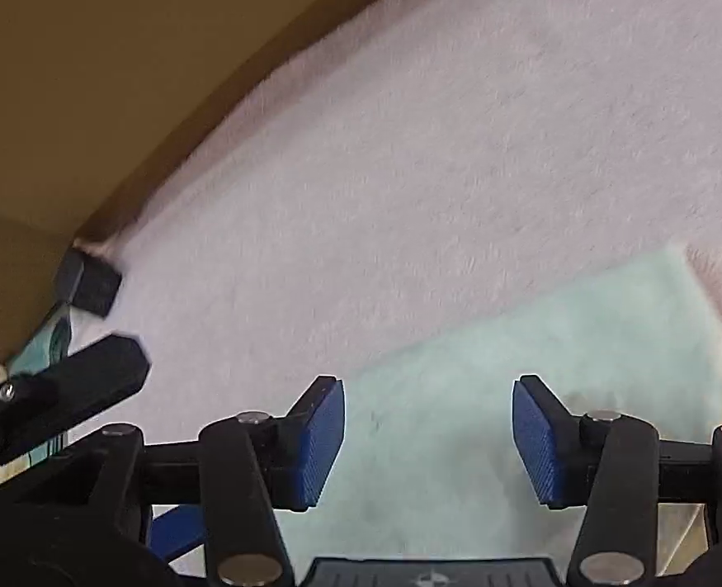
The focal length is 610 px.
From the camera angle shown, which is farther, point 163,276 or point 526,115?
point 163,276

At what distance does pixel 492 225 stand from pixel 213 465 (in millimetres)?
169

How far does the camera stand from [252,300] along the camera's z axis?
1.070ft

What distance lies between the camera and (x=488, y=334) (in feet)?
0.693

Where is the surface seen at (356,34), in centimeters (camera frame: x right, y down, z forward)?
(-0.4, -14.1, 31.7)

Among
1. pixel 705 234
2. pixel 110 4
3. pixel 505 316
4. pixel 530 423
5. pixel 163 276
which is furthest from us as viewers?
pixel 163 276

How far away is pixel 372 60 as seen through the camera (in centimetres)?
30.3

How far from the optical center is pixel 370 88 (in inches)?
11.80

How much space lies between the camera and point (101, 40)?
0.306 m

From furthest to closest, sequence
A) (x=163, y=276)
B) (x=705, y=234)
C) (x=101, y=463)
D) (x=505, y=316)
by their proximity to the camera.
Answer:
1. (x=163, y=276)
2. (x=505, y=316)
3. (x=705, y=234)
4. (x=101, y=463)

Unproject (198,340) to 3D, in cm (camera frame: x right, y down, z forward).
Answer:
(-9.6, 2.8, 35.5)

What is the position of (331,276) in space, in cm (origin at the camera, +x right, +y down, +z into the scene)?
(-1.4, -0.8, 28.8)

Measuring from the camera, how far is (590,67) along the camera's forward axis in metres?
0.215

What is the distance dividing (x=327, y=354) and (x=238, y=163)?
154mm

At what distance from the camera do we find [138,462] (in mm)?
91

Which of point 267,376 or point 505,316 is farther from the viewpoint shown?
point 267,376

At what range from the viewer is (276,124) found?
0.347 m

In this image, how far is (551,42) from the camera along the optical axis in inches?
9.08

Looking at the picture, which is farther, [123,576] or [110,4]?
[110,4]

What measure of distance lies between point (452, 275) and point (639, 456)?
6.22 inches

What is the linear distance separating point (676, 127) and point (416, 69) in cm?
13.6

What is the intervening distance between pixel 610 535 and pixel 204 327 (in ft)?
1.026

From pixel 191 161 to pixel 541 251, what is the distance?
279 millimetres
